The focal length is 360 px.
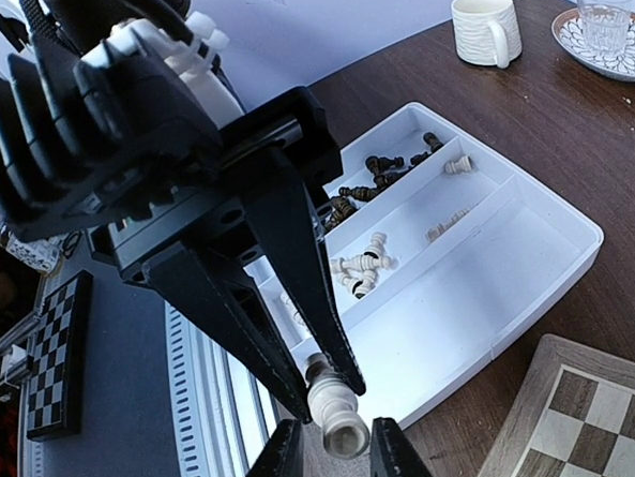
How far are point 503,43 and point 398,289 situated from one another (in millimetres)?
343

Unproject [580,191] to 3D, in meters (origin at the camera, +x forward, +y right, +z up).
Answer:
(0.293, 0.261, 0.048)

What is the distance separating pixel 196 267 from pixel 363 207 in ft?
0.853

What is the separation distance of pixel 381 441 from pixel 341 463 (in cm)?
23.0

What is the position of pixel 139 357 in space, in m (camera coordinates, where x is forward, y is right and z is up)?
(0.418, -0.232, -0.153)

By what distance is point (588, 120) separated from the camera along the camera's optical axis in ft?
1.076

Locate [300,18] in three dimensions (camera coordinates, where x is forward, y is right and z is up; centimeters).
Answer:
(55.4, -3.3, 38.2)

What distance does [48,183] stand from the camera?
40 mm

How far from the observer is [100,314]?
1.652 ft

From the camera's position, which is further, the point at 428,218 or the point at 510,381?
the point at 428,218

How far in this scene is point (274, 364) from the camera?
119 mm

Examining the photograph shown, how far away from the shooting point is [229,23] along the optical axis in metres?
0.529

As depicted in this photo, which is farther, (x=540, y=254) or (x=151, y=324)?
(x=151, y=324)

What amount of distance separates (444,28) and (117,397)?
2.544ft

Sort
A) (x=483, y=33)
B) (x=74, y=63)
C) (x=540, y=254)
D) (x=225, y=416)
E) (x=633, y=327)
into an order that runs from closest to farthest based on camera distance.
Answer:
1. (x=74, y=63)
2. (x=633, y=327)
3. (x=540, y=254)
4. (x=225, y=416)
5. (x=483, y=33)

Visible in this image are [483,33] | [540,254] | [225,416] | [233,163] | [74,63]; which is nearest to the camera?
[74,63]

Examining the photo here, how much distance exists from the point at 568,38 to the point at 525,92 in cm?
14.5

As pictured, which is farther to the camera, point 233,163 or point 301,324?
point 301,324

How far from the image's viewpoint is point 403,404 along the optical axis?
0.264m

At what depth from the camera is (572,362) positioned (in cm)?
20.6

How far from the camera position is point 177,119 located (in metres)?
0.052

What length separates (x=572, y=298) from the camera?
0.820ft

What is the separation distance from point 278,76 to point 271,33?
0.084m
